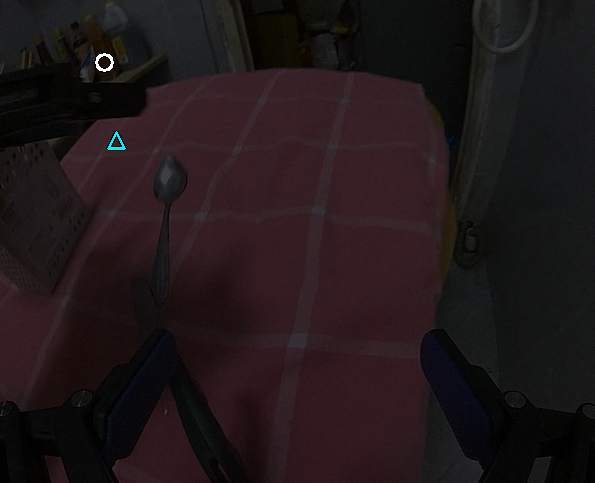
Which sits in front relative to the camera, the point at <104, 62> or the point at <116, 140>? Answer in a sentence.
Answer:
Comparing how far the point at <104, 62> and the point at <116, 140> are from the camera, the nearer is the point at <116, 140>.
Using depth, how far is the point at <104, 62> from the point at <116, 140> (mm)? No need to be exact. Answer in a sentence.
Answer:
As the crow flies, the point at <104, 62> to the point at <116, 140> is 593 mm.
